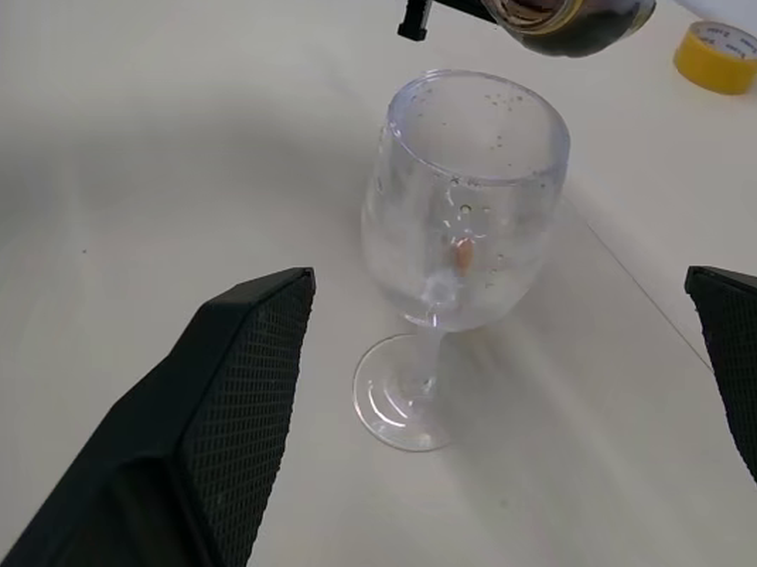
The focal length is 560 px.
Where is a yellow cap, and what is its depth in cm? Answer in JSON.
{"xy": [720, 55], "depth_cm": 55.8}
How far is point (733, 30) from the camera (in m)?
0.61
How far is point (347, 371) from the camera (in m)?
0.30
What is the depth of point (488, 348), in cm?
32.0
